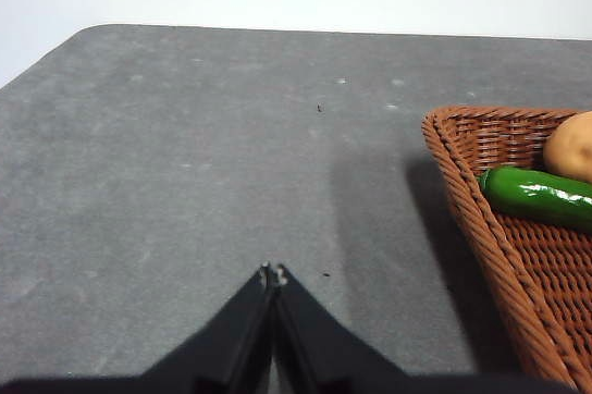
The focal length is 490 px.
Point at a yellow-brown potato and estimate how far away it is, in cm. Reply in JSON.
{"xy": [580, 147], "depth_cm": 32.6}
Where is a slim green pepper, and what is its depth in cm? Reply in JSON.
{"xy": [539, 196], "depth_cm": 32.6}
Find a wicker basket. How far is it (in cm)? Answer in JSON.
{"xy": [549, 273], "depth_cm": 30.0}
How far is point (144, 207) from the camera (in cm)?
36.5
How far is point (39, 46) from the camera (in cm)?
77.2
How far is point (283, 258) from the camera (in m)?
0.321
